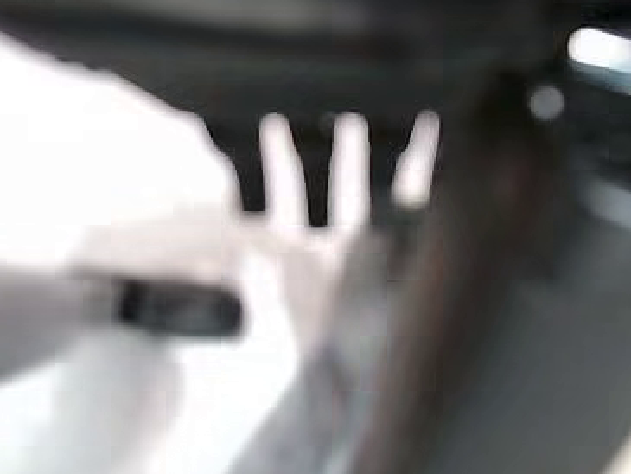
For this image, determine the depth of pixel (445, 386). 5.9 cm
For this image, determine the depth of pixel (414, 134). 15.3 cm
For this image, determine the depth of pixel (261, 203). 20.5 cm
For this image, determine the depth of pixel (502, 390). 5.4 cm
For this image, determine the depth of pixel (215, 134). 16.0 cm
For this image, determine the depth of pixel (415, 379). 6.3 cm
